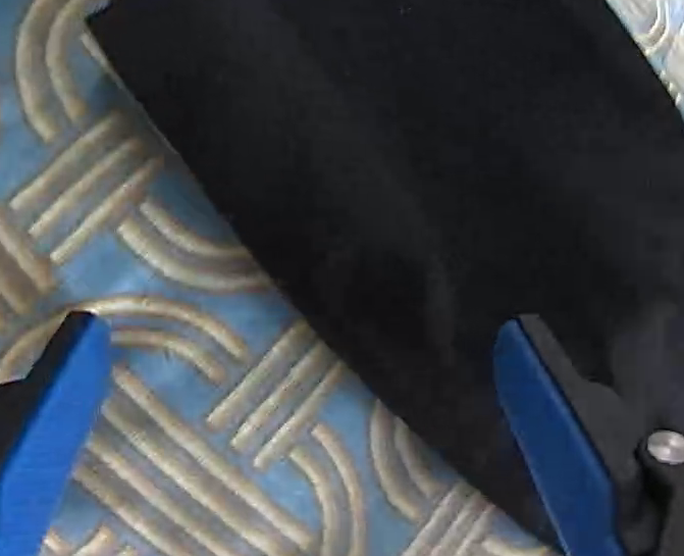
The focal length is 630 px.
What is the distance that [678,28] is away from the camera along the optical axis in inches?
9.26

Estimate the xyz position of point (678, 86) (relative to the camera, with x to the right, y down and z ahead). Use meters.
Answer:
(0.140, -0.073, 0.224)

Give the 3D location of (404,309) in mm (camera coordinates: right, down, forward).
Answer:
(15, 8, 154)

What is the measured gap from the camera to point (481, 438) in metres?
0.161

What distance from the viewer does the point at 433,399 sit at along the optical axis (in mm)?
157

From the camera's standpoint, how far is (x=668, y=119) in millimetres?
212

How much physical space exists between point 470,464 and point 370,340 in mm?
45

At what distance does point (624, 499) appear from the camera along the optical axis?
0.262ft

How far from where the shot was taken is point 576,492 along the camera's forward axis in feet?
0.297

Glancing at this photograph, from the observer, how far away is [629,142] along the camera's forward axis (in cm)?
20.0

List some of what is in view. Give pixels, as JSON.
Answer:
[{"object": "bed", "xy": [224, 538]}, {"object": "pants", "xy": [410, 140]}]

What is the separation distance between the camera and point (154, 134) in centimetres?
13.9

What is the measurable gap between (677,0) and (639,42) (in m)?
0.057
